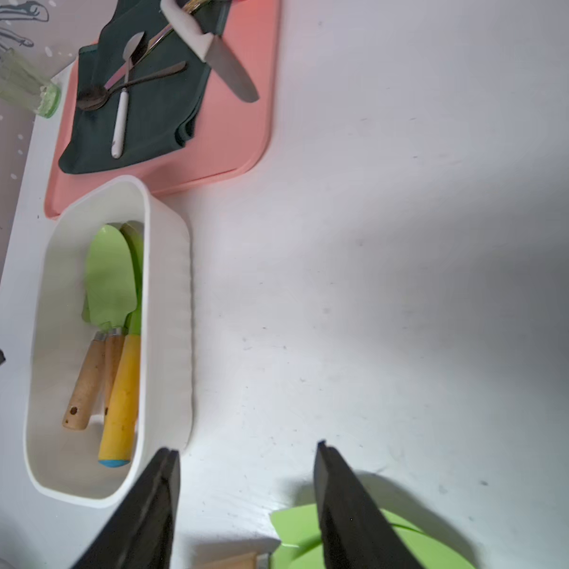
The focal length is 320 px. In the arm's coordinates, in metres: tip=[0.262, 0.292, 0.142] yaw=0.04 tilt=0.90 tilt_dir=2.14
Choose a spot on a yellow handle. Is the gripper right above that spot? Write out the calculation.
Yellow handle: pixel (121, 394)
Spot straight below the gripper: (355, 420)
Error right in the picture: about -0.185 m
Error up in the picture: about 0.010 m
Picture right, in the arm's axes = (cos(yaw), sin(yaw)) = (cos(0.04), sin(0.04)) = (0.999, 0.040)
Picture up, in the arm's axes = (-sin(yaw), cos(yaw)) = (-0.040, 0.999)
Move = error right * picture right + error up * picture up = -0.185 * (0.999, 0.040) + 0.010 * (-0.040, 0.999) = (-0.185, 0.003) m
Goal = tip + move = (0.262, 0.292) + (-0.185, 0.003) = (0.077, 0.295) m
Length of the move = sqrt((-0.185)^2 + 0.003^2) = 0.185 m
Lined up (within 0.02 m)? 0.185 >= 0.02, so no
